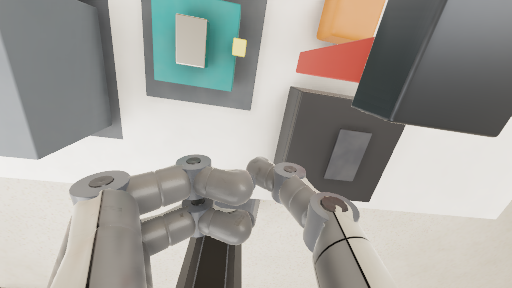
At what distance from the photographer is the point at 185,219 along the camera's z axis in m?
0.088

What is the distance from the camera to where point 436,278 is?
79.10 inches

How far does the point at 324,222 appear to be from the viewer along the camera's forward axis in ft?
0.239

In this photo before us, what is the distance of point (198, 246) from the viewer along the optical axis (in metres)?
0.916

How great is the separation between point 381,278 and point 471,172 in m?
0.684

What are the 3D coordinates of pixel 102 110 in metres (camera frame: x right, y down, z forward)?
(-0.281, -0.061, 0.347)

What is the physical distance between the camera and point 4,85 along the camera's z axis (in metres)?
0.207

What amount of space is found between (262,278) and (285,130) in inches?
76.73

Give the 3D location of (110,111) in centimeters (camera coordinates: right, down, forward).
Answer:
(-28.3, -6.3, 36.9)

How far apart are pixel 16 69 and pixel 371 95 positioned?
1.126 feet

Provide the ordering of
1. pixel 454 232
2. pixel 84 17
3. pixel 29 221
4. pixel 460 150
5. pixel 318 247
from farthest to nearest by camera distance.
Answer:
pixel 454 232 → pixel 29 221 → pixel 460 150 → pixel 84 17 → pixel 318 247

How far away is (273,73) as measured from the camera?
1.190 ft

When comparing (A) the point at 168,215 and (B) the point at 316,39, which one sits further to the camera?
(B) the point at 316,39

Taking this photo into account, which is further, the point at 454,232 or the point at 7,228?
the point at 454,232

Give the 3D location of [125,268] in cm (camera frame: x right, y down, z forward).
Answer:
(-2.9, 2.8, 4.2)

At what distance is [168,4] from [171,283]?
2198mm

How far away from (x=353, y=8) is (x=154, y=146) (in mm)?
428

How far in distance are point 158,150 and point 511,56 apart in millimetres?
458

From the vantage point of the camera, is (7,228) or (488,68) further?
(7,228)

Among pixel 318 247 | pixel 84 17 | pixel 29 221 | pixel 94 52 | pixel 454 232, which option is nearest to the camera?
pixel 318 247

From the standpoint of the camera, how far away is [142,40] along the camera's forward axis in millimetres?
327

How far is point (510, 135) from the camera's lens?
0.455 metres

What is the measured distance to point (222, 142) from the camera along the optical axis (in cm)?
41.0
